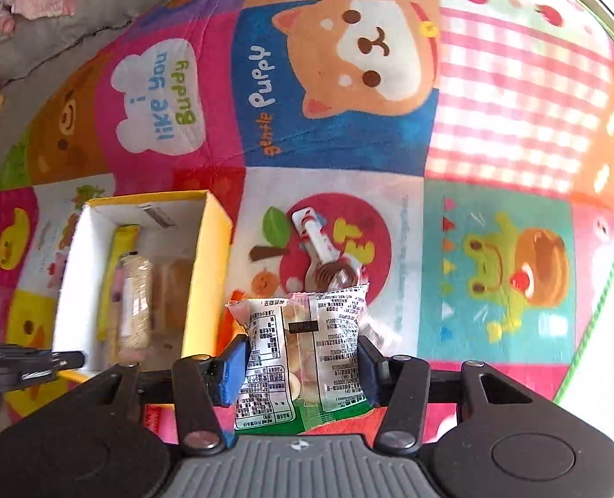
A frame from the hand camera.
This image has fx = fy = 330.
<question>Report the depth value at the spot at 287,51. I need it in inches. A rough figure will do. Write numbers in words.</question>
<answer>eleven inches</answer>
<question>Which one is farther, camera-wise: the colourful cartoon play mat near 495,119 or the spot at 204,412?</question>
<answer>the colourful cartoon play mat near 495,119</answer>
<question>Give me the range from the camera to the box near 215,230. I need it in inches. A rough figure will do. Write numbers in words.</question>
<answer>twelve inches</answer>
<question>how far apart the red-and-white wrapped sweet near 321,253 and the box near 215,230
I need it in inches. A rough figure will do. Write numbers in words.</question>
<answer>four inches</answer>
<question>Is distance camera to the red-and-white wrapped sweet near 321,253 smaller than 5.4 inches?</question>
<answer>no</answer>
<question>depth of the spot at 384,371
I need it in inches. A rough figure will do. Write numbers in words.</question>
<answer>four inches</answer>
